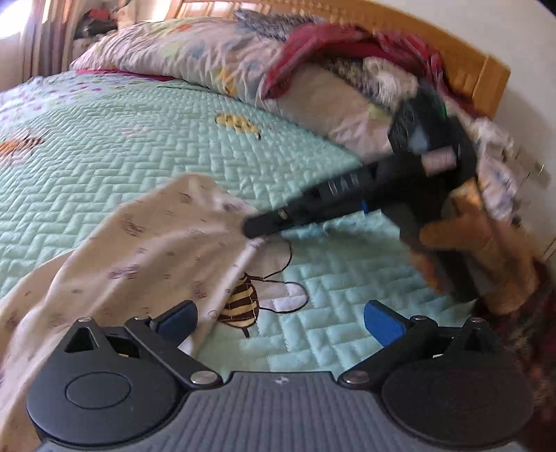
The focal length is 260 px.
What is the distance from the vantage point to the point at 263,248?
21.3cm

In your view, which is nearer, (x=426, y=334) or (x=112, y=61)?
(x=426, y=334)

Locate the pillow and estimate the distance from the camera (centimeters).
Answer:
[195, 53], 52.5 centimeters

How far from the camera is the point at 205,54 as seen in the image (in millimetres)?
518

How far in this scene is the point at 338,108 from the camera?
18.29 inches

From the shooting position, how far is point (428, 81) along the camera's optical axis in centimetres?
49.6

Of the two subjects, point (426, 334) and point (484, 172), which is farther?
point (484, 172)

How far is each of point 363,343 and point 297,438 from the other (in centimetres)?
14.3

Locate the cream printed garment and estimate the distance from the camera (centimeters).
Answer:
(146,243), 15.9 centimeters

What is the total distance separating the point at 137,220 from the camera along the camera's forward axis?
16.4 cm

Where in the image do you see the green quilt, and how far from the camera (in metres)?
(104, 139), 0.283 metres

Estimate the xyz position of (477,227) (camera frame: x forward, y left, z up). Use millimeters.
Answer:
(155, -148, 10)

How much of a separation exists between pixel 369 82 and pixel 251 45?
0.303m

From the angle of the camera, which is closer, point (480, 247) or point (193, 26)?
point (480, 247)

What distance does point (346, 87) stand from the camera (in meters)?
0.456

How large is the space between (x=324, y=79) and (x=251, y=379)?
0.556m

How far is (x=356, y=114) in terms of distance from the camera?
0.456 metres

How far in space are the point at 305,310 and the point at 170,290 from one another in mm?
94

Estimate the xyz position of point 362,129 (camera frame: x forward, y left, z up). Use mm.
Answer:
(456, -157, 215)

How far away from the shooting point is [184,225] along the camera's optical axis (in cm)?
18.4
